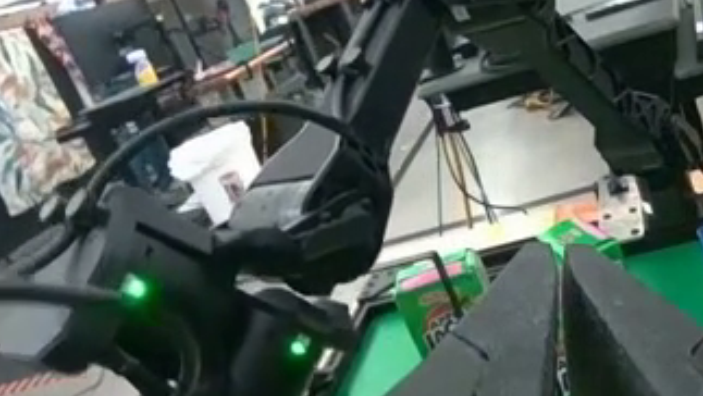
**depth from camera for point <85, 381>
A) 196 centimeters
B) 547 centimeters
C) 328 centimeters
D) 118 centimeters**
C

**From where the camera sits, does point <543, 177> lie nearer than point <199, 251>?
A) Yes
B) No**
B

**From the camera, how far is point <264, 22>?
A) 213 centimeters
B) 543 centimeters
C) 340 centimeters**
B

**What distance is point <159, 55> from the camera at?
A) 318 centimeters
B) 157 centimeters
C) 453 centimeters
D) 224 centimeters**
C

